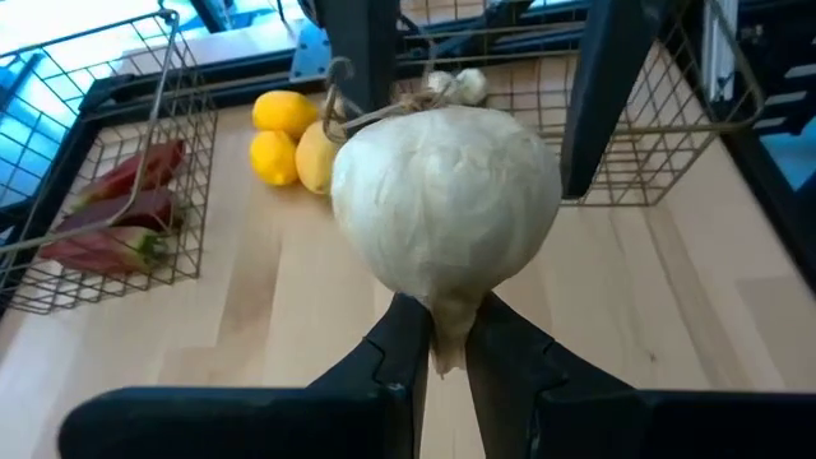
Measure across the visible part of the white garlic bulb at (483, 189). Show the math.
Actual span ≈ 4.5 cm
Edges: (373, 275), (545, 142)
Apparent span = √((545 − 373)² + (275 − 142)²) = 217 px
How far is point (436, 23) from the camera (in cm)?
49.8
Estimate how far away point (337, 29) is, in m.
0.112
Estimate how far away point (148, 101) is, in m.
0.526
